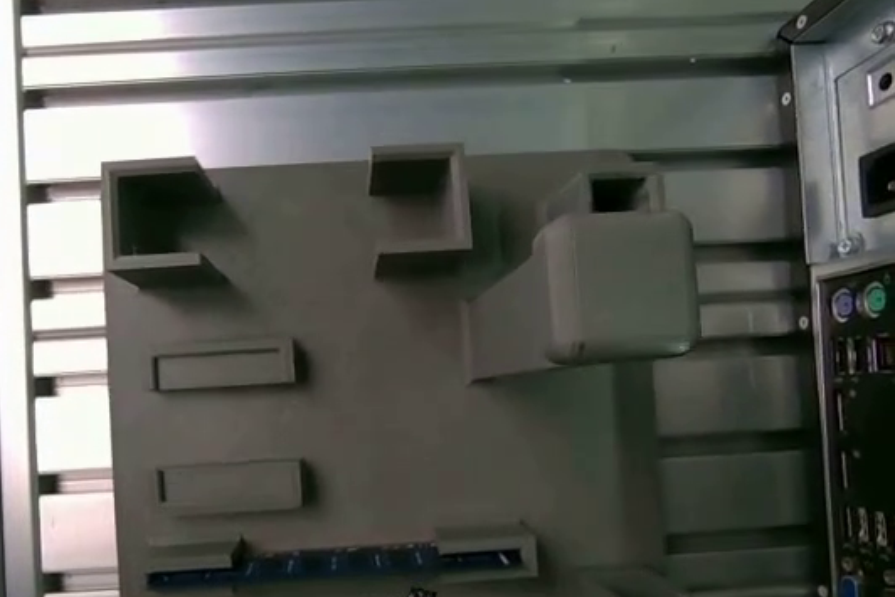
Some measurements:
Edge to edge, the grey holder block at (194,490) spans 1.9 cm.
In real life, the grey holder block at (194,490) is about 5.4 cm long.
By my estimate, the grey holder block at (194,490) is 25.4 cm from the camera.
